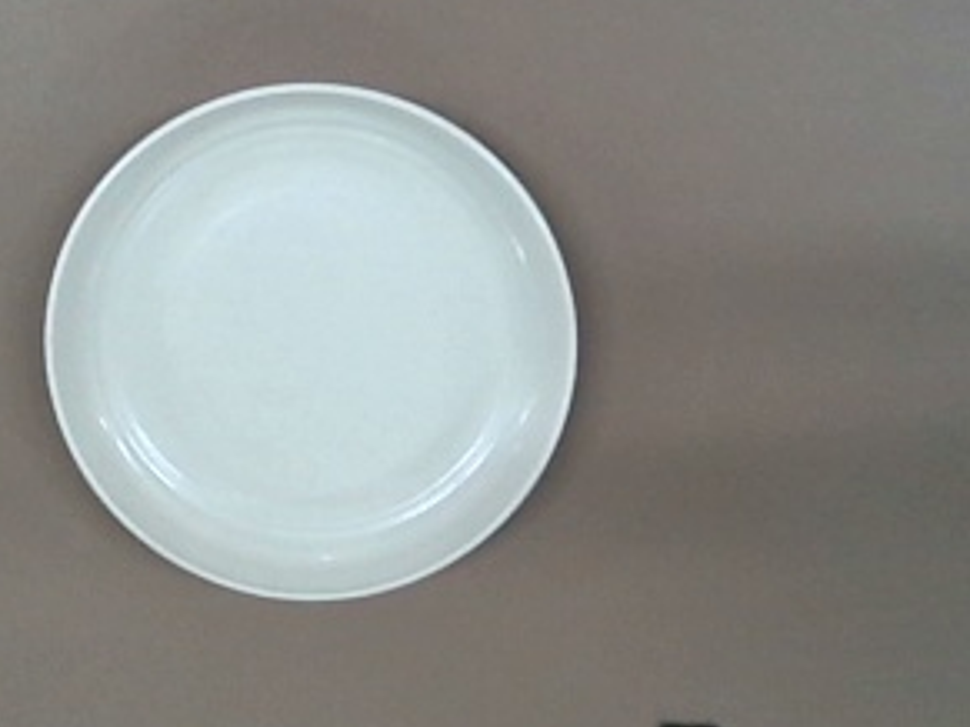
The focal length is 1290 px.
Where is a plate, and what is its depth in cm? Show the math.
Position in the image: (315, 325)
Endpoints: (48, 341), (575, 341)
Apparent span = 575 - 48 = 527 px
Real span ≈ 19.7 cm
Depth = focal length · real span / apparent span = 1290 · 19.7 / 527 = 48.2 cm
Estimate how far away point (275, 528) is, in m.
0.510
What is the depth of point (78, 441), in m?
0.491
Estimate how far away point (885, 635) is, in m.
0.525
